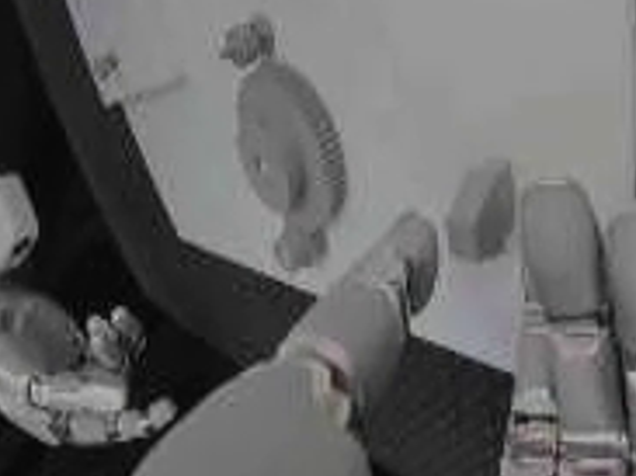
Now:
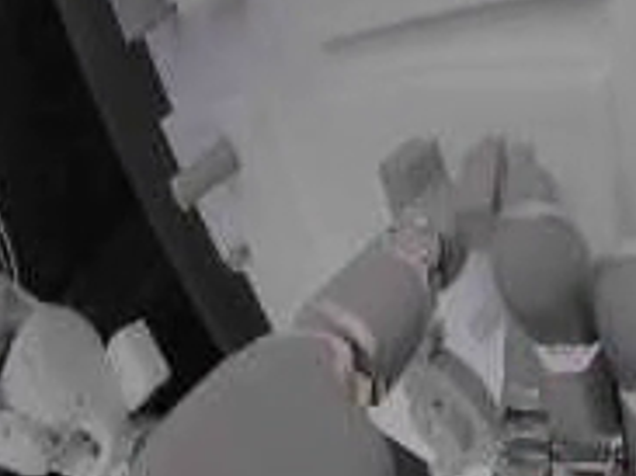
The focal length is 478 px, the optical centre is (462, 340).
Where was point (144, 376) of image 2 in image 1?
[12, 226]
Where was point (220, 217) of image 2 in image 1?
[96, 32]
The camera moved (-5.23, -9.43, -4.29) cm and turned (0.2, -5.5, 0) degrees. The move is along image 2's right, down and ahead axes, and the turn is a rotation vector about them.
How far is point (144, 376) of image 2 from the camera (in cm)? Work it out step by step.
Match in image 1: (12, 226)
Lens distortion: too large to triangulate
Depth ≈ 33.6 cm
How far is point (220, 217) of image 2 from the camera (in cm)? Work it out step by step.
Match in image 1: (96, 32)
Lens distortion: too large to triangulate
Depth ≈ 30.1 cm
